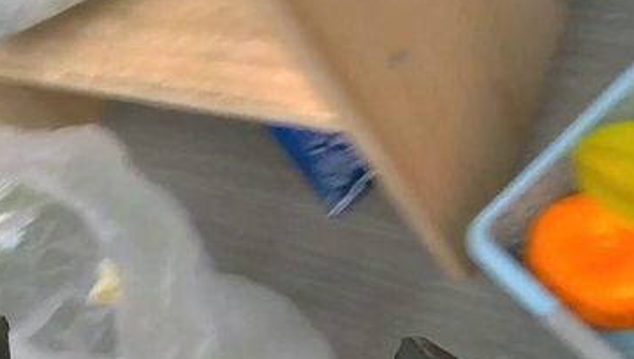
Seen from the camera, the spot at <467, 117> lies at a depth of 44.9 centimeters.
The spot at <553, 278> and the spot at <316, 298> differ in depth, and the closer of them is the spot at <553, 278>.
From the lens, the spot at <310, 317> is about 54.7 centimeters away.
